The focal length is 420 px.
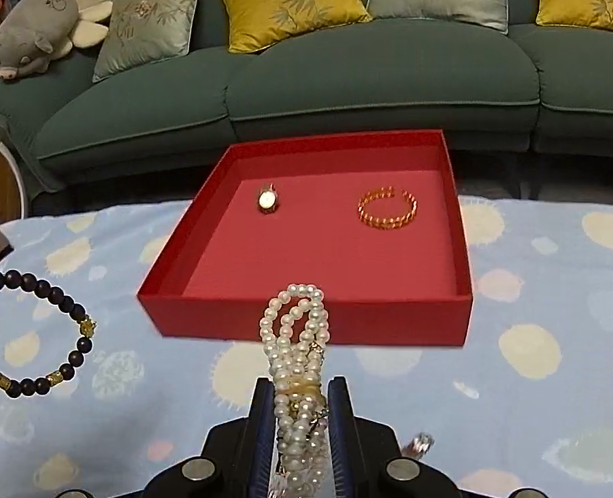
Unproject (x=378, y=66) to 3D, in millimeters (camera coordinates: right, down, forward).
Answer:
(157, -400, 845)

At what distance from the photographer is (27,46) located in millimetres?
1001

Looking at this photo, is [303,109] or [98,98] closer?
[303,109]

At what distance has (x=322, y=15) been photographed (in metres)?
1.071

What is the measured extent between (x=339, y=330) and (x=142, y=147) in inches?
36.57

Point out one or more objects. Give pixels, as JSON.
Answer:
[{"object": "pearl bracelet", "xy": [296, 336]}]

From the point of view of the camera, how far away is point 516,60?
2.529 ft

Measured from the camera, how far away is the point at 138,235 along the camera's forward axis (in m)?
0.454

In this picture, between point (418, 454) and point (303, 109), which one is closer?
point (418, 454)

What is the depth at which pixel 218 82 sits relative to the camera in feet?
3.152

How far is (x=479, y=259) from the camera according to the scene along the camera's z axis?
33.0 centimetres

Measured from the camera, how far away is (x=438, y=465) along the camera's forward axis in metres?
0.211

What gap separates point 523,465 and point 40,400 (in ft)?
1.232

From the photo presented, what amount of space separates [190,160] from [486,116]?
2.456ft

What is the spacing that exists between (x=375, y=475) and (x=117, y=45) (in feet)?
5.072

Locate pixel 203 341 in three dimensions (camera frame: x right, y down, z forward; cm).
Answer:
(-8.2, 7.2, 31.8)

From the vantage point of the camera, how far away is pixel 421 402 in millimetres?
246

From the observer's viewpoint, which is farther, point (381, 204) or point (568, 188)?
point (568, 188)
